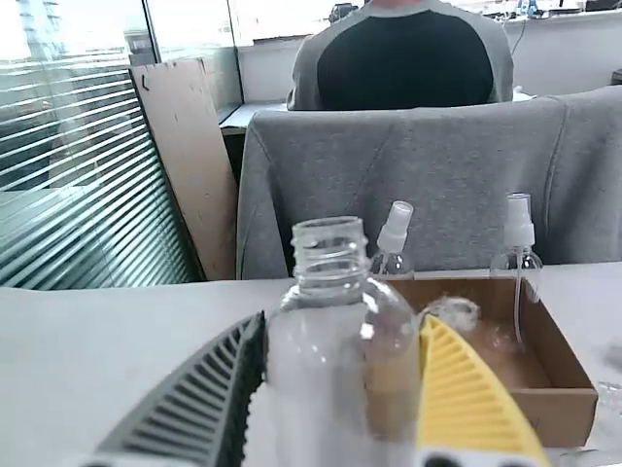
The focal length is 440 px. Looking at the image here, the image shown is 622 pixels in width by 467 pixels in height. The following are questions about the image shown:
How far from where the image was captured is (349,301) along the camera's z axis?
4.61 inches

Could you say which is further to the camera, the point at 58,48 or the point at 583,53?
the point at 583,53

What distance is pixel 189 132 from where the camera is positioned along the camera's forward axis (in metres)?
1.259

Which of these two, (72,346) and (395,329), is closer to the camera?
(395,329)

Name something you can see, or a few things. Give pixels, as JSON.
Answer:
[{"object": "box", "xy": [544, 389]}, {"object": "clear bottle", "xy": [340, 341]}]

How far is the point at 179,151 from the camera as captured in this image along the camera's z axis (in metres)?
1.226

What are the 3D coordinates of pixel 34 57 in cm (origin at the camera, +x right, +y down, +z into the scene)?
(-51.7, -32.7, 81.4)

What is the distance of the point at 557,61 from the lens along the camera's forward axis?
196.6 cm

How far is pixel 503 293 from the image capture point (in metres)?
0.418

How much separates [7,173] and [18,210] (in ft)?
0.205

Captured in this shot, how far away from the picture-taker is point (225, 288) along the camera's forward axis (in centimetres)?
58.4

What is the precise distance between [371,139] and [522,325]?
257mm

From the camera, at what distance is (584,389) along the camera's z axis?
29.7 cm

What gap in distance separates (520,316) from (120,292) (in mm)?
518

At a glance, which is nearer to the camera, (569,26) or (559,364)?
(559,364)

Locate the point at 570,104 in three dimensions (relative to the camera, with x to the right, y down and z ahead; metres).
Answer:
(0.294, -0.149, 0.505)

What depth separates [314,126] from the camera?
0.524m

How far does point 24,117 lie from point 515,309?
2.714 ft
